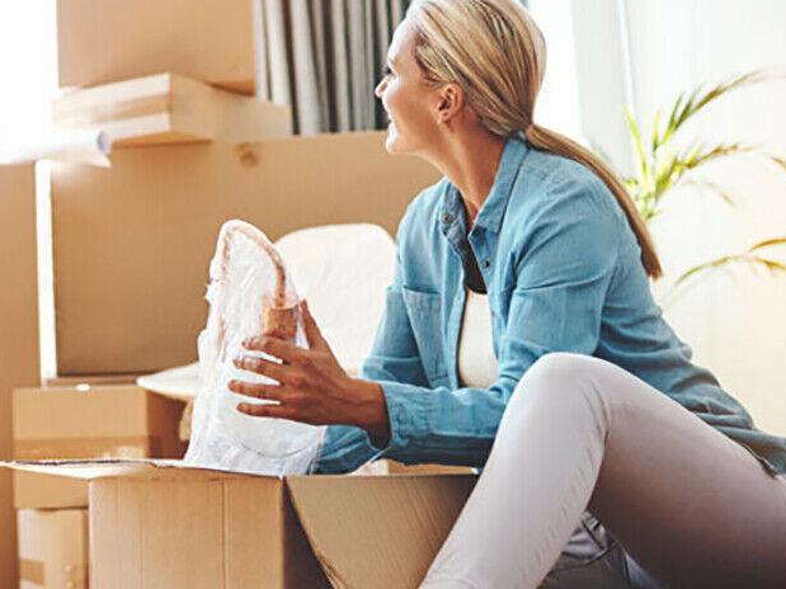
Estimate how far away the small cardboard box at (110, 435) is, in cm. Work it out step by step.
Opposite edges: (12, 446), (184, 446)
Physical span ~ 28.4 cm
Span in the image = 184 - 12 = 172 px
Focal length ~ 1520 px
Distance from the camera = focal length * physical span / span in the image = 1520 * 28.4 / 172 = 251.0 cm
